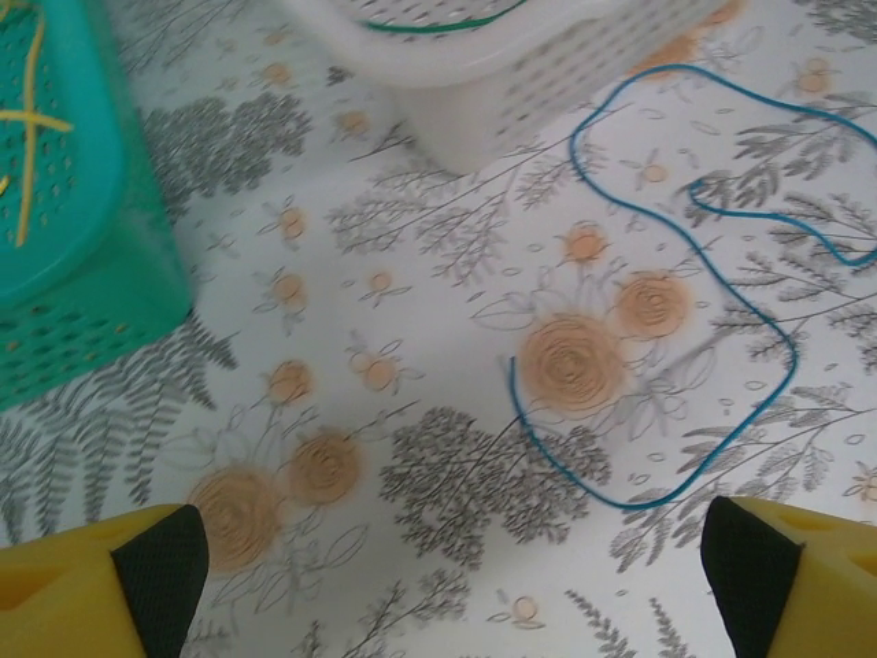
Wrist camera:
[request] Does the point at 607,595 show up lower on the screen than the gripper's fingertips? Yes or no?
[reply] Yes
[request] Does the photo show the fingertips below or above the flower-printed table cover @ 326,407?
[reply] Below
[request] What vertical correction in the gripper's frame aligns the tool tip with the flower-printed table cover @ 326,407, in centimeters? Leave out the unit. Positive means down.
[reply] 5.2
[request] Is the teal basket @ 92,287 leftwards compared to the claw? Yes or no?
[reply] Yes
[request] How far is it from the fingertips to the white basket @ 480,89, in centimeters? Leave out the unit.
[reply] 13.7
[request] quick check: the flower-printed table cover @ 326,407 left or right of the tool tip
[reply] left
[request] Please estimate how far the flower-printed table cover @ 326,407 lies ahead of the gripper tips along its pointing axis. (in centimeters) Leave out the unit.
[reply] 11.3
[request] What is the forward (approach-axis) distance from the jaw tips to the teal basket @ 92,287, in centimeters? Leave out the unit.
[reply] 8.5
